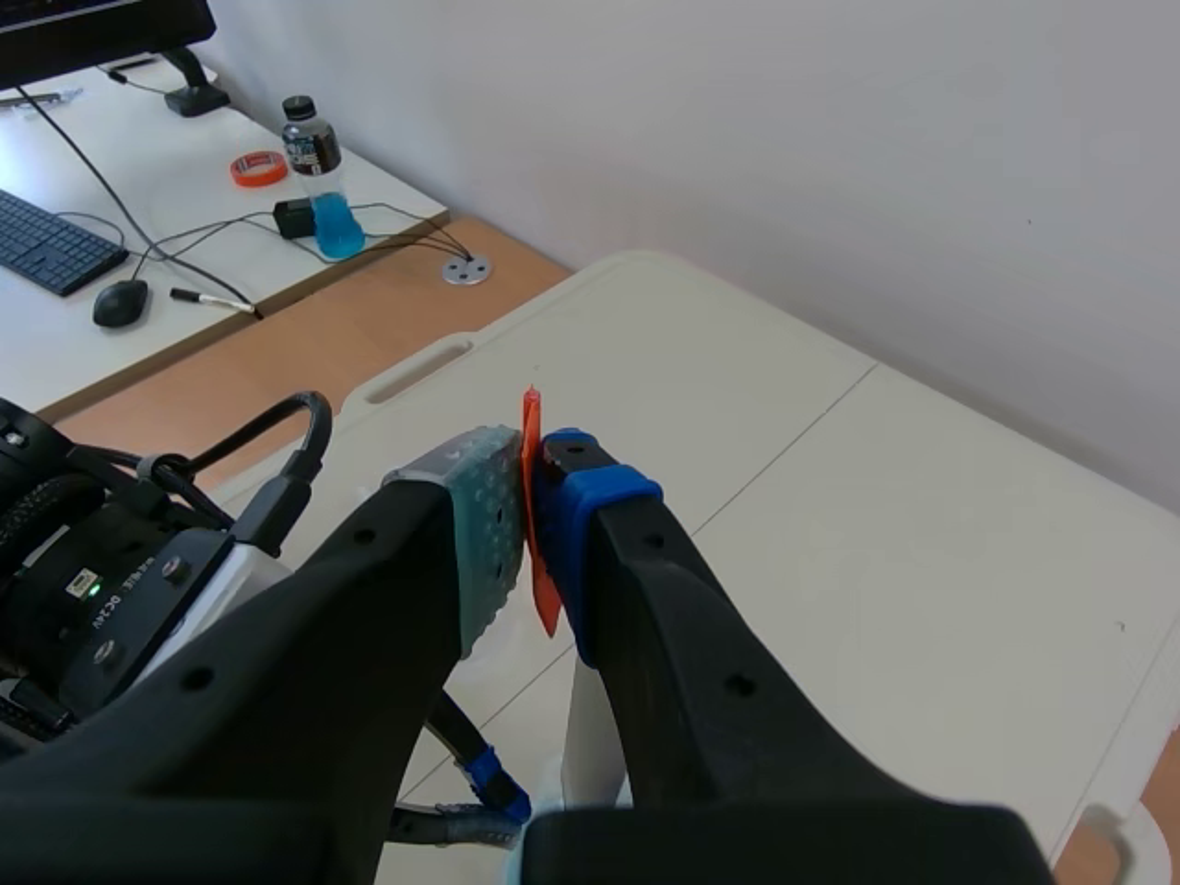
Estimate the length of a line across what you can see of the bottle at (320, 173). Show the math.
Actual size: about 22.3 cm
Edge pixels: (294, 96), (349, 254)
Size in pixels = sqrt((349 - 294)^2 + (254 - 96)^2) = 167 px
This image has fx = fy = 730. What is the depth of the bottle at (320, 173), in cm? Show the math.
Distance from the camera = focal length * actual size / size in pixels = 730 * 22.3 / 167 = 97.5 cm
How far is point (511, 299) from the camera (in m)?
1.013
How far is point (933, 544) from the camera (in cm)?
47.5
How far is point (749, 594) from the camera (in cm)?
45.4
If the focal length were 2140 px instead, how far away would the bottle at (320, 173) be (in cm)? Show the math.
Distance from the camera = focal length * actual size / size in pixels = 2140 * 22.3 / 167 = 285.8 cm
